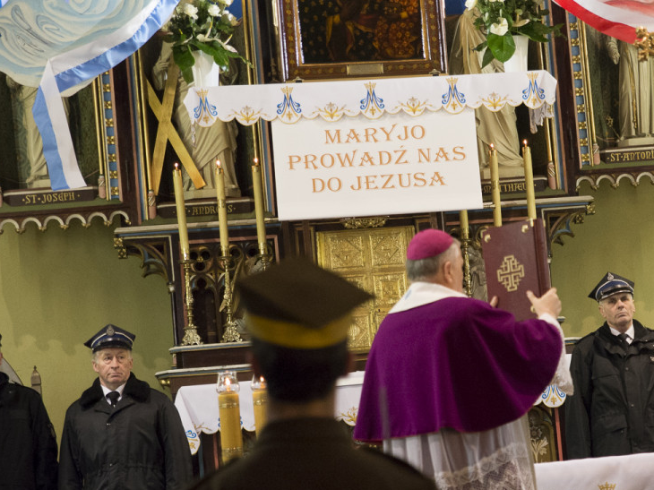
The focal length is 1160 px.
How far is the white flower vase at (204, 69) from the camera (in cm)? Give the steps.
Endpoints: (201, 50), (201, 88)
True span ≈ 24.0 cm
Apparent span = 88 − 50 = 38 px
Distance from the camera = focal length × true span / apparent span = 1160 × 24.0 / 38 = 732.6 cm
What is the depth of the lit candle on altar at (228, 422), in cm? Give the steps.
Endpoints: (226, 370), (233, 458)
True span ≈ 35.8 cm
Apparent span = √((233 − 226)² + (458 − 370)²) = 88 px
Distance from the camera = focal length × true span / apparent span = 1160 × 35.8 / 88 = 471.9 cm
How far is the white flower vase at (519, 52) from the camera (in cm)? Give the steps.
Endpoints: (516, 35), (515, 72)
True span ≈ 24.0 cm
Apparent span = √((516 − 515)² + (72 − 35)²) = 37 px
Distance from the camera = focal length × true span / apparent span = 1160 × 24.0 / 37 = 752.4 cm
